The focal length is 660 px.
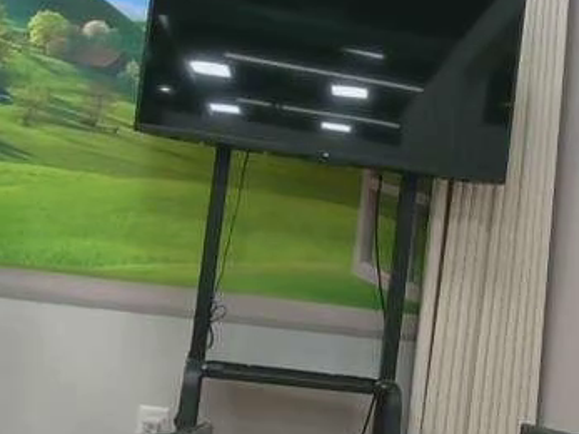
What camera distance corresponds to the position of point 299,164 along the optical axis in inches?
75.26

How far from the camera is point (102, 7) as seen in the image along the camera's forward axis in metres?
1.911

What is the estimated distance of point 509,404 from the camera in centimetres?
174.8

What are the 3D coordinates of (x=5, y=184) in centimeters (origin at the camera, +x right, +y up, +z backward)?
(-76.2, 8.3, -183.4)

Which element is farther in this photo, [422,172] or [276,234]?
[276,234]

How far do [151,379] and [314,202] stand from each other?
2.231 feet

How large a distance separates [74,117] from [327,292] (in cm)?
85.2

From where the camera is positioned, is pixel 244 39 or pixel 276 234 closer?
pixel 244 39

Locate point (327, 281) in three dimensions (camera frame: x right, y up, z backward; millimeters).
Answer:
(112, -189, -1890)

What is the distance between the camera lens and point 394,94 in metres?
1.698

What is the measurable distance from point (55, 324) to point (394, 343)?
3.035ft

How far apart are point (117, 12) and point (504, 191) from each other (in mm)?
1187

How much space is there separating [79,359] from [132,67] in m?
0.819

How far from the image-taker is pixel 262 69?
168.0 centimetres

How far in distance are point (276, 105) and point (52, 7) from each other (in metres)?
0.715

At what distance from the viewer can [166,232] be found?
73.24 inches

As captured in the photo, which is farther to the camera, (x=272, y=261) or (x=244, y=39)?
(x=272, y=261)

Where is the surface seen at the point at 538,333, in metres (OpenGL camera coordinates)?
(0.702, -0.327, -1.780)

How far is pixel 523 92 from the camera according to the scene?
186.4cm

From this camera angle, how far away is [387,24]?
1715 mm

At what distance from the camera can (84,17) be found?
1.903m
